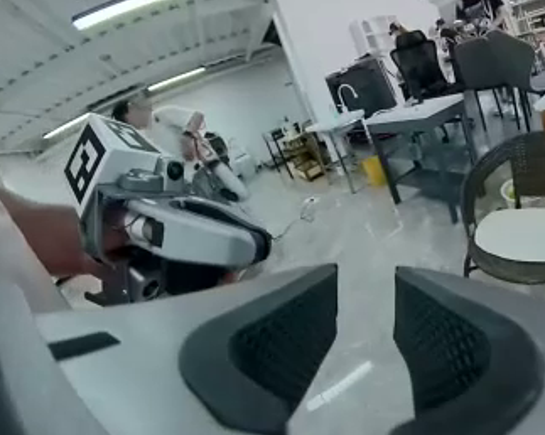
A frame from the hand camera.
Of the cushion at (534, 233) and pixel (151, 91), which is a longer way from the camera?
pixel (151, 91)
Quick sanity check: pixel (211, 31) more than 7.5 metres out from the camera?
nope
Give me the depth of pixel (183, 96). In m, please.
5.42
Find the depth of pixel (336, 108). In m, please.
3.06
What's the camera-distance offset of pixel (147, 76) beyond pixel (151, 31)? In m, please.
1.61
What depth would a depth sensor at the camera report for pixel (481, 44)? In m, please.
1.07
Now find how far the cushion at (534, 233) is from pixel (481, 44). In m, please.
1.48
